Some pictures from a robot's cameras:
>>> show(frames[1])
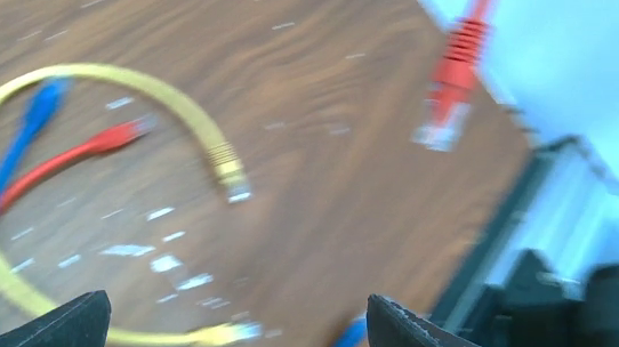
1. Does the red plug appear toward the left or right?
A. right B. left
B
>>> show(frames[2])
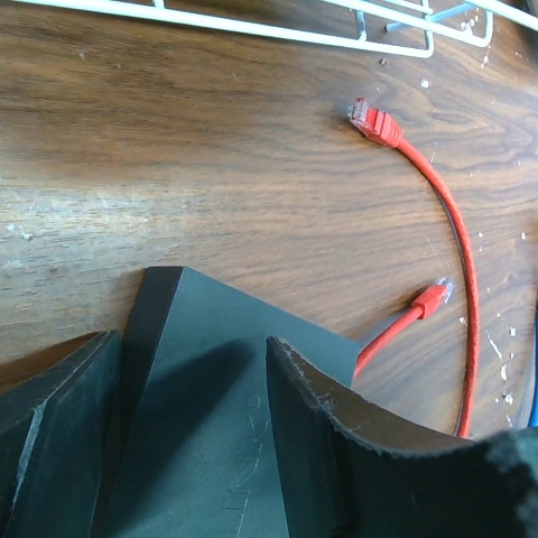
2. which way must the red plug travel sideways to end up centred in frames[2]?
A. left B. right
A
